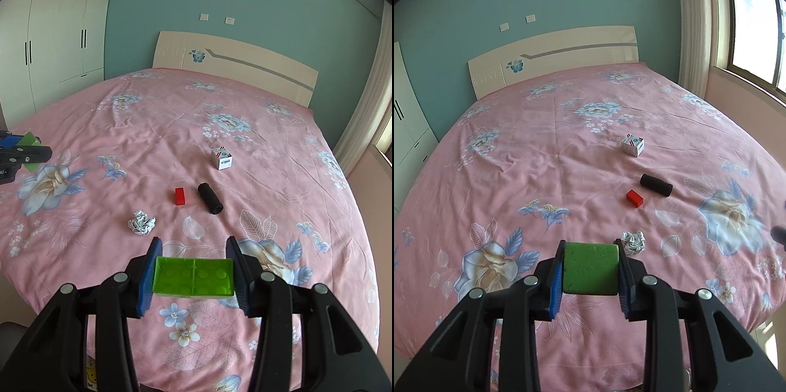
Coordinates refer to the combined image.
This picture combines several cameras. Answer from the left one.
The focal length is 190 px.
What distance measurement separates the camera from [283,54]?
4.332ft

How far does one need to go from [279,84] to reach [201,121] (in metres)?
1.384

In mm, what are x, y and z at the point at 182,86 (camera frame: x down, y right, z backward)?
(-816, -96, -1213)

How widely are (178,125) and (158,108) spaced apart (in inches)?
8.67

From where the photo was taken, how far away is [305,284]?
0.343 meters

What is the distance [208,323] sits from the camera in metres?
0.266

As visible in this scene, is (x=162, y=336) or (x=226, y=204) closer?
(x=162, y=336)

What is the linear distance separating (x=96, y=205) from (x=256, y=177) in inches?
18.47

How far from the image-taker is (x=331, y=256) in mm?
401

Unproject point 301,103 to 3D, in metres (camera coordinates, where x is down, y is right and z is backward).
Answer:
(-0.985, 1.116, -1.558)

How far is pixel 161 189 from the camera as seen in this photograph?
18.64 inches

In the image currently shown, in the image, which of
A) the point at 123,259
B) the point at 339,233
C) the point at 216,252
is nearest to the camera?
the point at 123,259

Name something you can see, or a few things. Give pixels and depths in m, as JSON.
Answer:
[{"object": "green toy brick", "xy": [194, 276], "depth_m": 0.092}, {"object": "crumpled paper ball", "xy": [141, 222], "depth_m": 0.361}, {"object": "black roller", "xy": [209, 199], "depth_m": 0.454}, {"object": "small white carton", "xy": [221, 158], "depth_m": 0.537}, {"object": "red block", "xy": [179, 196], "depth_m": 0.449}]

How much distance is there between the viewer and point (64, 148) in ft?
1.739

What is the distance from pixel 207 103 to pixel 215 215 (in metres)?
0.831

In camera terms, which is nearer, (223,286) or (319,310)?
(319,310)

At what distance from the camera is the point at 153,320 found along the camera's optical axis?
25.4 cm

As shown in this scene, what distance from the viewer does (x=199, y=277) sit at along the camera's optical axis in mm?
91
